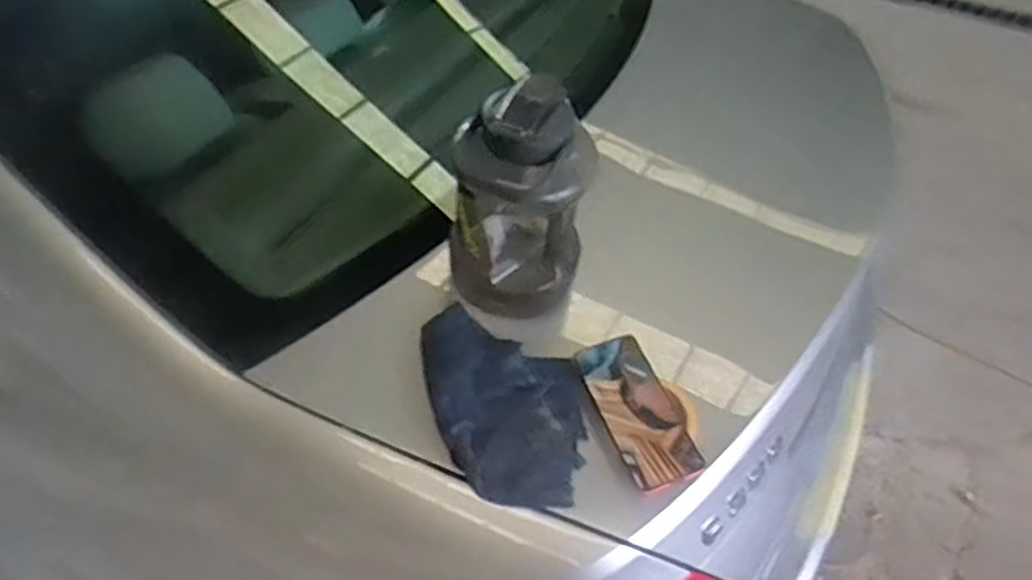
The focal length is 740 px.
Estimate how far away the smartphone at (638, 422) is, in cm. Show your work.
Opposite edges: (607, 340), (678, 483)
True span parallel to the image plane ≈ 15.7 cm
Apparent span = √((678 - 607)² + (483 - 340)²) = 160 px
Distance = focal length × true span / apparent span = 740 × 15.7 / 160 = 72.6 cm
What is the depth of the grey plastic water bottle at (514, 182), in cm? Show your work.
Opposite edges: (533, 74), (517, 319)
True span parallel to the image plane ≈ 24.8 cm
Apparent span = √((533 - 517)² + (319 - 74)²) = 246 px
Distance = focal length × true span / apparent span = 740 × 24.8 / 246 = 74.6 cm
